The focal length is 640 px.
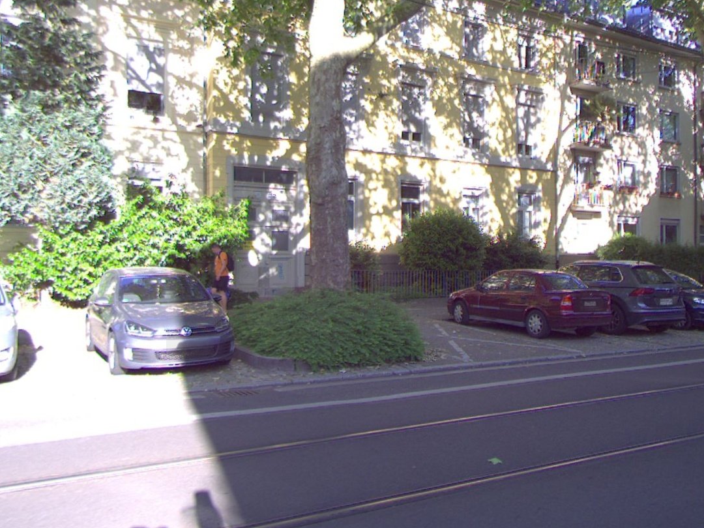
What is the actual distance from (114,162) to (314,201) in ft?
35.7

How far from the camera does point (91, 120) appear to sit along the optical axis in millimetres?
16142

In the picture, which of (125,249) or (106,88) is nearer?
(125,249)

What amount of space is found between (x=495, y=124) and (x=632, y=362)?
19.6 metres

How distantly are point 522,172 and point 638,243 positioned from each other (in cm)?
583

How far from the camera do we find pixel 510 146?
28.2 m

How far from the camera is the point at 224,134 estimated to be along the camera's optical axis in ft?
69.0

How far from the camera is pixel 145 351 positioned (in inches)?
355

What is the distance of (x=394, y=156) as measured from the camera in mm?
25111

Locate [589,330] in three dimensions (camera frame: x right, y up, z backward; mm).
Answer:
(5300, -1436, -14210)

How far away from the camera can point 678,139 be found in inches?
1353

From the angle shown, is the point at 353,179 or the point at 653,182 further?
the point at 653,182

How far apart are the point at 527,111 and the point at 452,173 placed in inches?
213

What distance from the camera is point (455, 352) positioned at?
11052 mm

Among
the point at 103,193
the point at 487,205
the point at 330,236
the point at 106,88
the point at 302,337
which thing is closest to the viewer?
the point at 302,337

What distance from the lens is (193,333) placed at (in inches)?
362

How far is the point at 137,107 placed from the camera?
20642 mm

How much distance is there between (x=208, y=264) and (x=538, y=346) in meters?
12.1

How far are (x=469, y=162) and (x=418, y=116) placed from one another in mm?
3011

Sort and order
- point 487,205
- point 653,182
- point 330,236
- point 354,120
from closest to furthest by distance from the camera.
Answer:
point 330,236 → point 354,120 → point 487,205 → point 653,182

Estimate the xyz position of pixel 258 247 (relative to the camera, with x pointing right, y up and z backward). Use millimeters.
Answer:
(-3173, 549, -22006)

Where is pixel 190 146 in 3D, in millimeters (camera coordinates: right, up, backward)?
(-5313, 3700, -21141)

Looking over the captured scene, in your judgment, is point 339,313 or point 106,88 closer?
point 339,313
